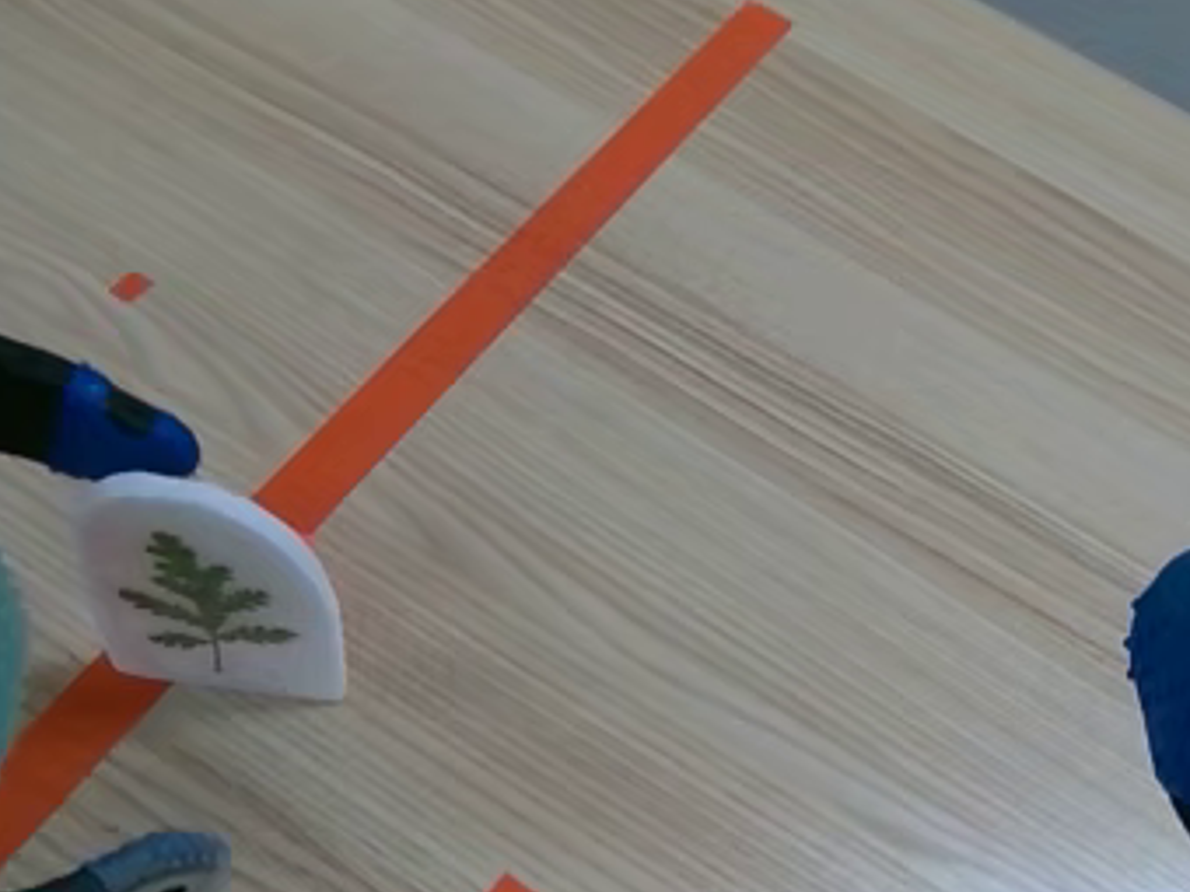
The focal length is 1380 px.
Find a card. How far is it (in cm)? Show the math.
Pixel: (208, 596)
Endpoints: (83, 572), (337, 600)
Size in the image = √((337 − 83)² + (600 − 572)²) = 256 px
Physical size ≈ 5.5 cm
Depth = focal length × physical size / size in the image = 1380 × 5.5 / 256 = 29.6 cm
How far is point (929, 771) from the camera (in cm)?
36.3
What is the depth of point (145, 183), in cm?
41.6
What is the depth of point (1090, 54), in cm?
118.3
